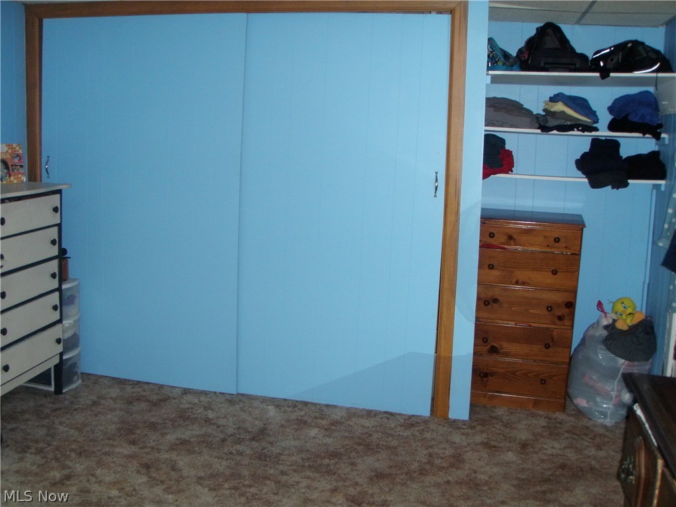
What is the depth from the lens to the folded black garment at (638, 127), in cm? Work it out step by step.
Edge pixels: (608, 122), (662, 131)
Actual size parallel to the image plane ≈ 29.6 cm
Apparent size = √((662 - 608)² + (131 - 122)²) = 55 px
Focal length ≈ 740 px
Depth = focal length · actual size / apparent size = 740 · 29.6 / 55 = 398.3 cm
